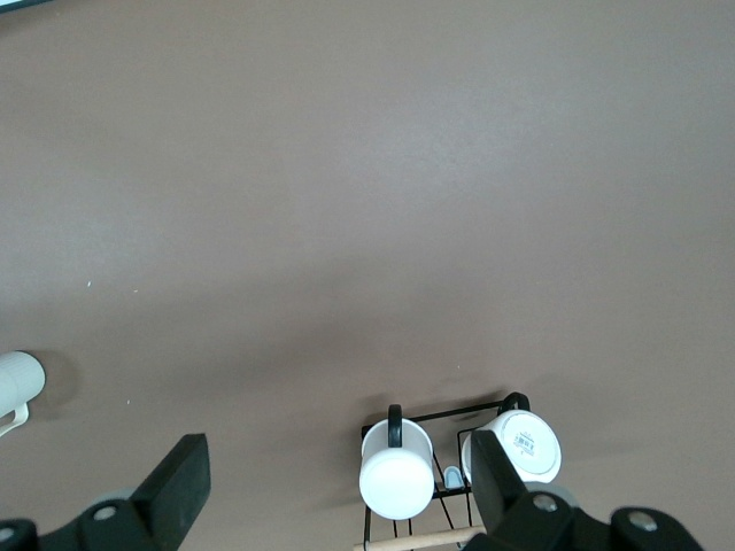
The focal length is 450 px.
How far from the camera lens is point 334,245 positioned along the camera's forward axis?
0.62 m

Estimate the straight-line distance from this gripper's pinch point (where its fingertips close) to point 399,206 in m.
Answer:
0.47

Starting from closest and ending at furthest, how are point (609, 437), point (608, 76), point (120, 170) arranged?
point (608, 76), point (120, 170), point (609, 437)

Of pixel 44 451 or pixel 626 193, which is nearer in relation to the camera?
pixel 626 193

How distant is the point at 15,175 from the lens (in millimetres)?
617

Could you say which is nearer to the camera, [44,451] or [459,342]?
[459,342]

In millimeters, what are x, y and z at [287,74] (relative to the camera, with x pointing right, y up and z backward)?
(-109, 268, -582)

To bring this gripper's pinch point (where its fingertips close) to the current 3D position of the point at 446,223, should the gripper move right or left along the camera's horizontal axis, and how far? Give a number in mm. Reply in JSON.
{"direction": "right", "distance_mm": 114}

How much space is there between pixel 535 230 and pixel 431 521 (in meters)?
0.47

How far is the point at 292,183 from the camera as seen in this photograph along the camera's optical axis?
606mm

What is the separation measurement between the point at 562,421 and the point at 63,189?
78.9 cm

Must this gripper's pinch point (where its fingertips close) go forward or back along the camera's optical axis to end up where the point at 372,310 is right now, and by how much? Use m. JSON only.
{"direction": "forward", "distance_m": 0.469}

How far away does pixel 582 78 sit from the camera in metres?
0.57

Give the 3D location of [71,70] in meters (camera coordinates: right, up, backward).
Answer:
(-0.401, 0.278, -0.591)

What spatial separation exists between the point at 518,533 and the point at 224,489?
2.324 ft

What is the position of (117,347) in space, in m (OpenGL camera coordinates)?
(-0.376, -0.104, -0.656)

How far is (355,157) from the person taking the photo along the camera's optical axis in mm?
598

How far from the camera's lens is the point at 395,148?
59.4cm

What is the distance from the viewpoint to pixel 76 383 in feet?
2.19

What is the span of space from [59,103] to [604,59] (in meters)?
0.73

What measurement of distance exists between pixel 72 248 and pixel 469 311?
1.882 feet

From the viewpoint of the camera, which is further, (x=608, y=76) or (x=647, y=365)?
(x=647, y=365)

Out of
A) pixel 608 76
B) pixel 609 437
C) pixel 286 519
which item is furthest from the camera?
pixel 286 519

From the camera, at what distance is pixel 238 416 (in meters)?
0.67

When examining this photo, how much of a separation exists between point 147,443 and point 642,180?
0.81 meters

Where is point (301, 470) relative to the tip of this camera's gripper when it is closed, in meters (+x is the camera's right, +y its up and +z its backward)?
(-0.095, -0.236, -0.516)

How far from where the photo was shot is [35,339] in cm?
65.8
